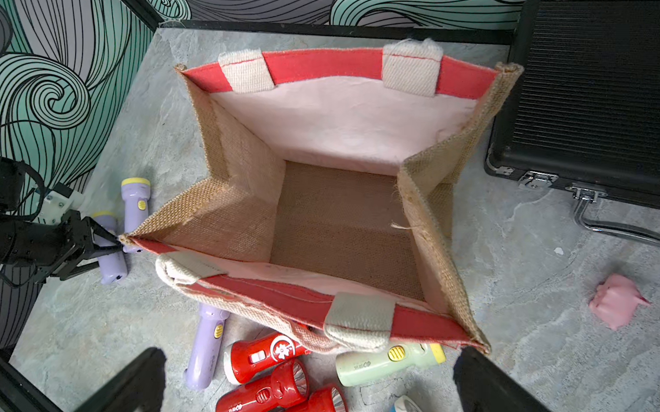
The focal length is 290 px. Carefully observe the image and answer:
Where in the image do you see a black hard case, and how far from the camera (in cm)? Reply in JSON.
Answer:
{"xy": [610, 90], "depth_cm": 33.5}

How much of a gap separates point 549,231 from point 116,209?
67.6cm

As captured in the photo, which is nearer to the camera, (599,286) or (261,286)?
(261,286)

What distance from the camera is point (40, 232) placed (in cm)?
37.5

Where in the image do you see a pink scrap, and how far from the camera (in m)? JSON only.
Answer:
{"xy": [616, 298], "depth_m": 0.319}

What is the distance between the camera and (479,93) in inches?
7.72

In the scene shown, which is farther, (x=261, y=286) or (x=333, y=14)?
(x=333, y=14)

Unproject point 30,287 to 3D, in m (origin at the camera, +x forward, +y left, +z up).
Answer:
(0.550, 0.620, -0.158)

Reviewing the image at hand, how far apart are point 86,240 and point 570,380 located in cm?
63.3

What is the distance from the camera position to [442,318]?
17.6cm

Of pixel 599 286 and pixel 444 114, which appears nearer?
pixel 444 114

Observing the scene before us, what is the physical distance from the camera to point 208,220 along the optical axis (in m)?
0.258

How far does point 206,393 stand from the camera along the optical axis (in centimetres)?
40.3

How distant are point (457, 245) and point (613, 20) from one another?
28.7cm

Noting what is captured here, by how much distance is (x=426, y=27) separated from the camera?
0.490 m

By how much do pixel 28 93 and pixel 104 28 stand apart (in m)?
0.193

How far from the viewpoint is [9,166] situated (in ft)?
1.133

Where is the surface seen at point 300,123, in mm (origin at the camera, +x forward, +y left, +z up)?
(314, 33, 84)

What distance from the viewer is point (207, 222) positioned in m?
0.259
